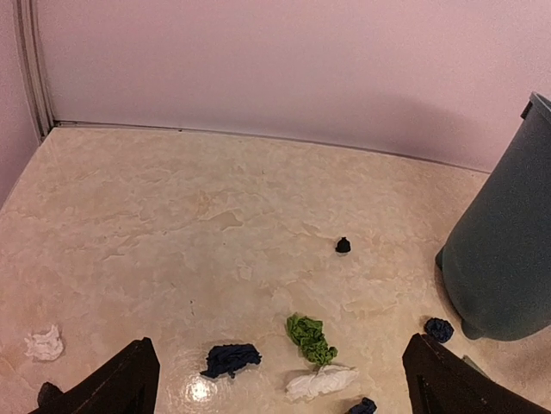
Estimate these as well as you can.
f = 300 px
- If the gripper needs to retreat from the dark blue scrap at (226, 358), does it go right or left from the camera's viewpoint?
- right
- Quick one, camera's view: which side of the dark blue scrap at (226, 358) is closer to the gripper, left or right?
- right
